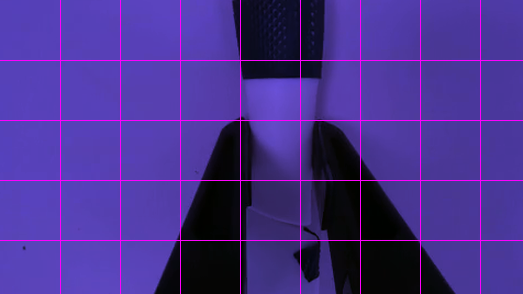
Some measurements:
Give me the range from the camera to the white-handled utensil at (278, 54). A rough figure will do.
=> 11 cm
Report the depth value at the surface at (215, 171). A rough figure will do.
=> 10 cm
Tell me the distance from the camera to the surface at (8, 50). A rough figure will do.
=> 13 cm
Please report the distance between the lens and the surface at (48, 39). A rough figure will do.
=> 12 cm
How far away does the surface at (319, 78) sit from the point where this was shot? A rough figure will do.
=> 12 cm
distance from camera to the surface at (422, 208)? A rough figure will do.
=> 14 cm
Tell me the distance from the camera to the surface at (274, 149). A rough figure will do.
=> 12 cm
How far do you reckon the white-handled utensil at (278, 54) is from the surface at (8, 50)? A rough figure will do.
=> 10 cm
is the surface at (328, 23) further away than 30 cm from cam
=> no
